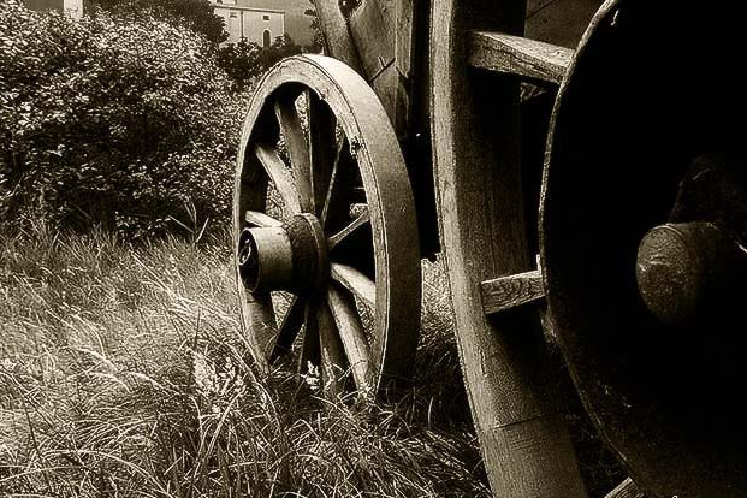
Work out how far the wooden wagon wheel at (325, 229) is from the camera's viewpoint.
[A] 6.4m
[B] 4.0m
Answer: [B] 4.0m
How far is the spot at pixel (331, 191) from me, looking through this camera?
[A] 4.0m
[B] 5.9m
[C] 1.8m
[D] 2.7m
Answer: [A] 4.0m
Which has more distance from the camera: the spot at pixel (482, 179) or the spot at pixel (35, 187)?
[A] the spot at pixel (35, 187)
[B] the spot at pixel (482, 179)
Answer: [A] the spot at pixel (35, 187)
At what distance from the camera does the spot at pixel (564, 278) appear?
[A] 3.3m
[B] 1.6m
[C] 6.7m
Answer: [A] 3.3m
